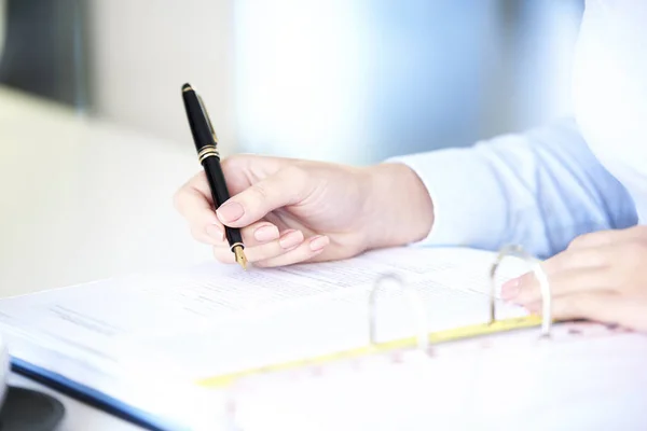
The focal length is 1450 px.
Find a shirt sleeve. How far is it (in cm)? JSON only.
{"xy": [521, 191], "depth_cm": 109.7}
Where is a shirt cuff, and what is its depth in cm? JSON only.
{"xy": [462, 197], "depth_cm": 106.9}
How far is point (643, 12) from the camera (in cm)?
96.0
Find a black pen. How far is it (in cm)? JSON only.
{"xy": [210, 162], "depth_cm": 100.0}
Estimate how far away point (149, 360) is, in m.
0.770
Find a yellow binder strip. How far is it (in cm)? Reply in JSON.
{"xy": [377, 348], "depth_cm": 76.6}
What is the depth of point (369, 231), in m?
1.029
